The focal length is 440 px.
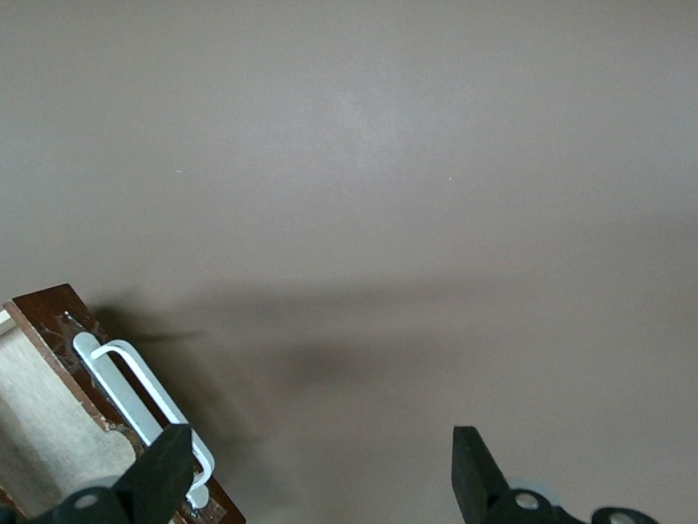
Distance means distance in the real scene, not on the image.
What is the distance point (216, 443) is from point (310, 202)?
1.176 feet

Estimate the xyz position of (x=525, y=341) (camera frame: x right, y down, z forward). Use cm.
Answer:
(23.0, 10.3, 57.0)

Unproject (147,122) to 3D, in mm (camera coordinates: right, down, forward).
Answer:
(-240, -166, 527)

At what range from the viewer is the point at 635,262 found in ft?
1.805

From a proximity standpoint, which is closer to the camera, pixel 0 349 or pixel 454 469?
pixel 454 469

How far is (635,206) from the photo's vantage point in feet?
1.762

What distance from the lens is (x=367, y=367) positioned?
581mm

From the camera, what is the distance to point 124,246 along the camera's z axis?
55.4 centimetres

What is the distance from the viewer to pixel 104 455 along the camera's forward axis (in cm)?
44.6

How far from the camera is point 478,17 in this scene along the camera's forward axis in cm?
50.1

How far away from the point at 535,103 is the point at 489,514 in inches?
20.15

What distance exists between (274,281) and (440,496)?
38.2cm

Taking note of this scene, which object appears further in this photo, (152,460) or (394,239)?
(394,239)

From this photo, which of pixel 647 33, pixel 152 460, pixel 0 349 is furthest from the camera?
pixel 647 33

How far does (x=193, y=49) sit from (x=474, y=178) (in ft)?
1.188

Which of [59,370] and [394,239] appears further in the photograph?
[394,239]

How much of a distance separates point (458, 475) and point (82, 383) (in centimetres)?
37.0

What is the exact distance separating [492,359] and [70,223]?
0.565 metres

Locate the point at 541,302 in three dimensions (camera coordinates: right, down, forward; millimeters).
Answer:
(246, 52, 560)

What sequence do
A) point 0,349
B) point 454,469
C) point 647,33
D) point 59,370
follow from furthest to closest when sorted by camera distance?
point 647,33 > point 0,349 > point 59,370 > point 454,469

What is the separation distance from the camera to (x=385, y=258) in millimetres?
553

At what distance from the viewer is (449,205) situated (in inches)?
21.23

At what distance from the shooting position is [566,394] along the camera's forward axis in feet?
1.916
